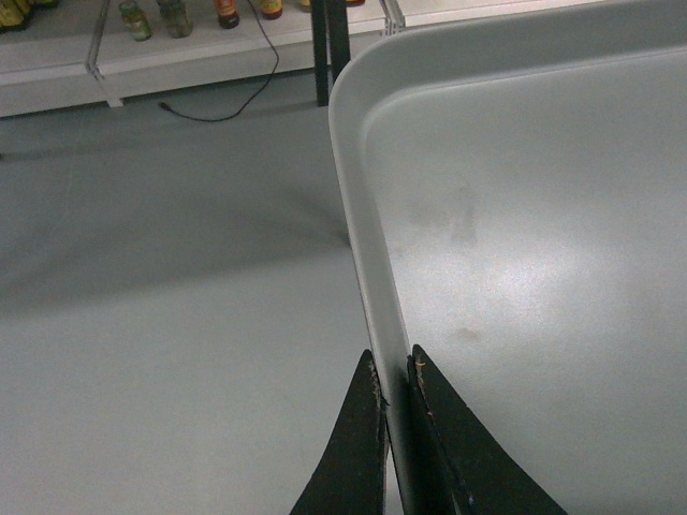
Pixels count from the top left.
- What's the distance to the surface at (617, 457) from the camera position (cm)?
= 9.6
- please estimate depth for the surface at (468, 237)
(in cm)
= 11.7
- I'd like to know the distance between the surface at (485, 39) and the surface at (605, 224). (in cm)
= 7.1
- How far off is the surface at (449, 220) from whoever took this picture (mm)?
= 117
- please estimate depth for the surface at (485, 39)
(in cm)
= 13.9
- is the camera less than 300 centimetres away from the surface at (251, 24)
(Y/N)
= Y
